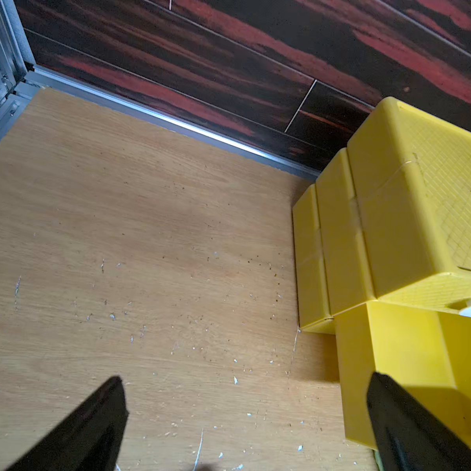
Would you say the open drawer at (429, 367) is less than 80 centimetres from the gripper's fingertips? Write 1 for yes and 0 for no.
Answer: 1
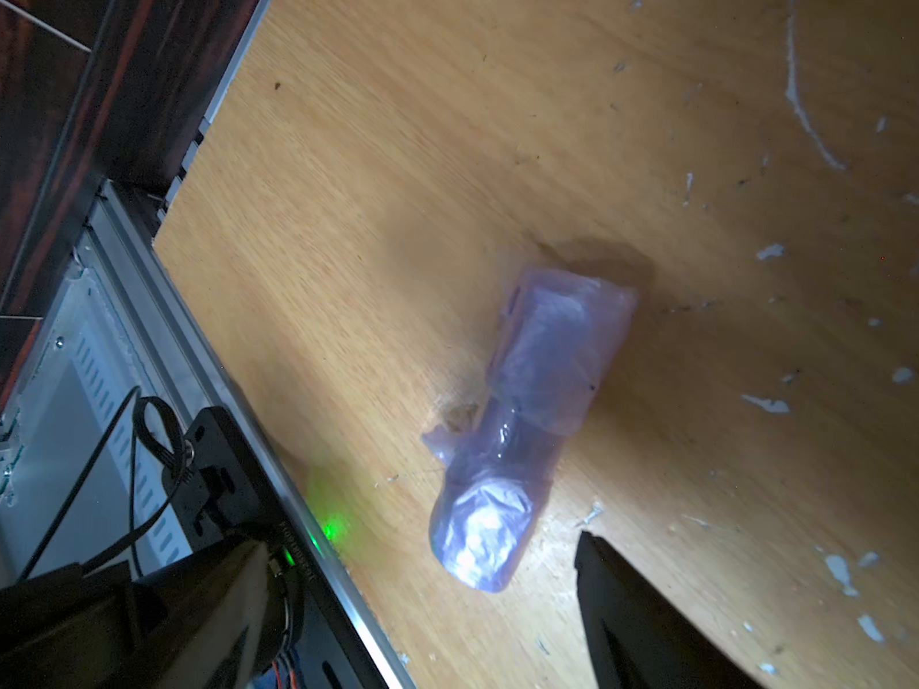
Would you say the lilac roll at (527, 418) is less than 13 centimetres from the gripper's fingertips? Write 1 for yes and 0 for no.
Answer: 1
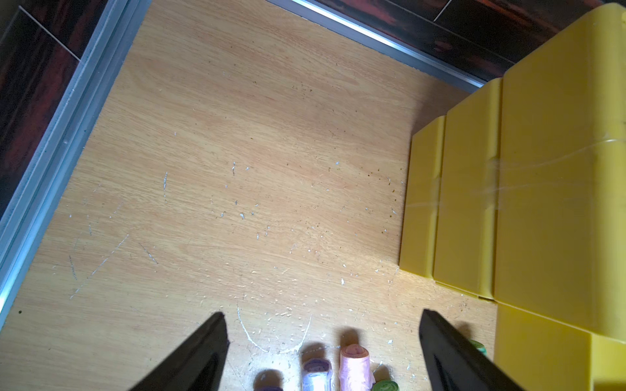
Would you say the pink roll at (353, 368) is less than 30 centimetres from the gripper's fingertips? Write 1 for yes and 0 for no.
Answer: 1
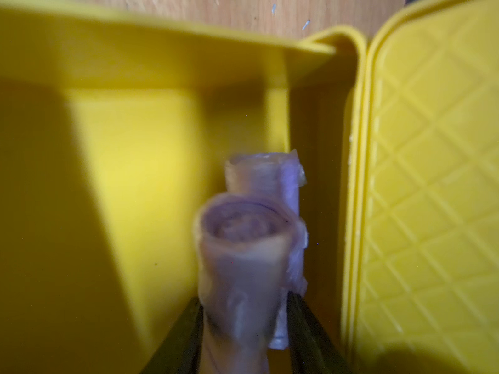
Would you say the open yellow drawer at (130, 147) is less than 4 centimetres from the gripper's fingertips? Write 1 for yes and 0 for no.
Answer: 0
